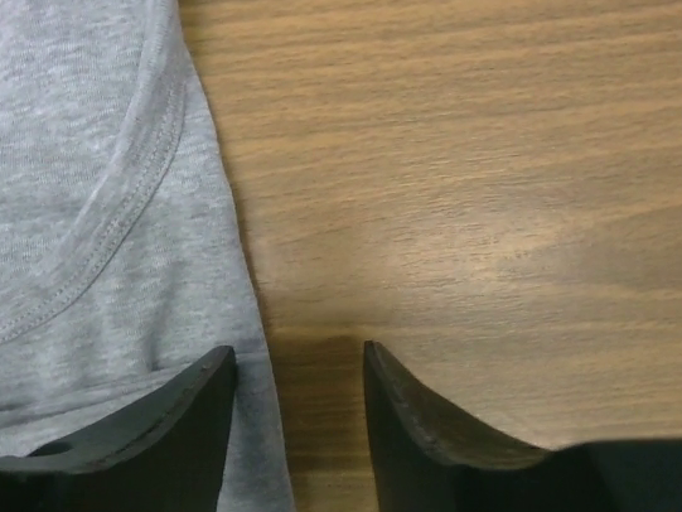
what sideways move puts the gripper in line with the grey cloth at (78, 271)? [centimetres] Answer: left: 6.7 centimetres
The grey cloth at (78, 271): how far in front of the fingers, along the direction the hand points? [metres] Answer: 0.022 metres
